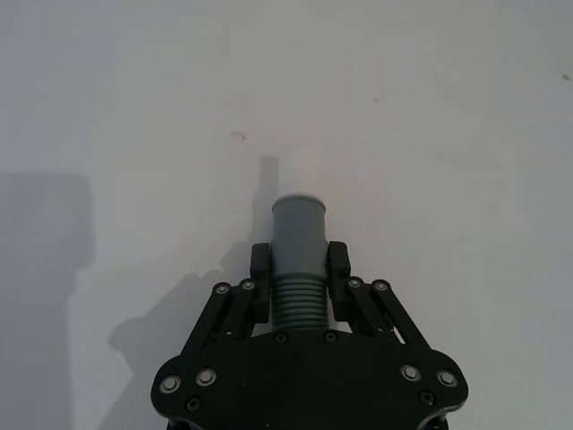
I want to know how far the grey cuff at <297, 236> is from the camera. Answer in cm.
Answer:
15.9 centimeters
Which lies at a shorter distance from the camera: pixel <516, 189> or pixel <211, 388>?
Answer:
pixel <211, 388>
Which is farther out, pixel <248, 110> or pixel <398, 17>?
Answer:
pixel <398, 17>
